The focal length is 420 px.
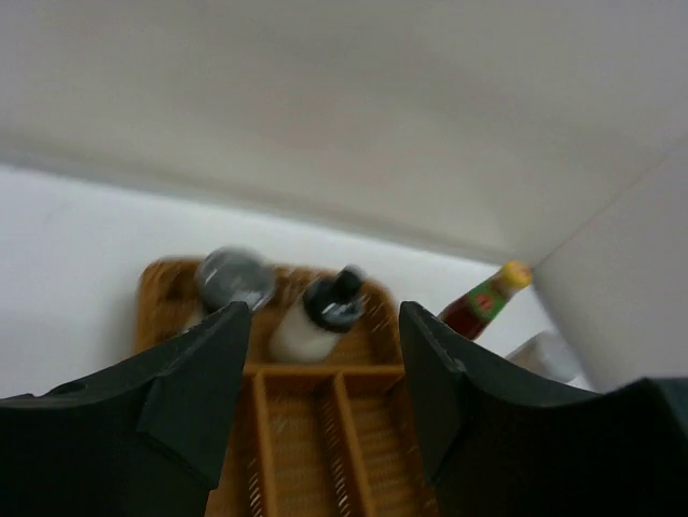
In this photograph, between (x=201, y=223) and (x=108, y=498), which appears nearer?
(x=108, y=498)

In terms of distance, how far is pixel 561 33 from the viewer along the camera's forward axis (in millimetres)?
517

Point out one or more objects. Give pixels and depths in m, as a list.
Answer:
- dark-capped jar [235,279]: 0.341 m
- dark cap [317,320]: 0.391 m

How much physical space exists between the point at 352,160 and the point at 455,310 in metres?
0.262

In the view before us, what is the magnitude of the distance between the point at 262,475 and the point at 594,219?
76.6 cm

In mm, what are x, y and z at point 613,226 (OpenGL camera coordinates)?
(493, 59, -773)

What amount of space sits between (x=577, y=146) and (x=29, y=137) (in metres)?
0.765

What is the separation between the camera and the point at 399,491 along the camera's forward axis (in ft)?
1.387

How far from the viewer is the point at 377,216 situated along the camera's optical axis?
0.713 metres

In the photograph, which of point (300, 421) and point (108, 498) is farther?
point (300, 421)

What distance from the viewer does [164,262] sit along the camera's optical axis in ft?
1.353

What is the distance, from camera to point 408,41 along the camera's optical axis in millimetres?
492

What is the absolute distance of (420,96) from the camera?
1.810ft

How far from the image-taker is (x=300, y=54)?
48.1 centimetres

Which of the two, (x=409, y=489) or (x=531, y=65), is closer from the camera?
(x=409, y=489)

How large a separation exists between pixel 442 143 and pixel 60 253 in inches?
19.90

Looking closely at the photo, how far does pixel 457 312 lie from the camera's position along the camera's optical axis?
1.625ft

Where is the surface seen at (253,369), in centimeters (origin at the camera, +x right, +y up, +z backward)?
(-8.3, -10.2, -38.3)
